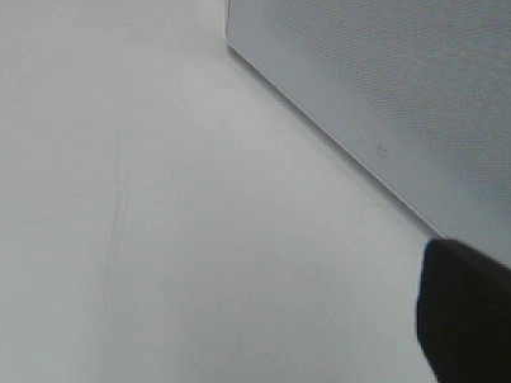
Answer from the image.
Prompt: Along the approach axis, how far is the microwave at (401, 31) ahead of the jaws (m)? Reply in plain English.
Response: In the gripper's forward direction, the gap from the tips to the microwave at (401, 31) measures 0.26 m.

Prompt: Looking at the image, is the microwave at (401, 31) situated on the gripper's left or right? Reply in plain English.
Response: To center on the microwave at (401, 31), the arm must translate right.

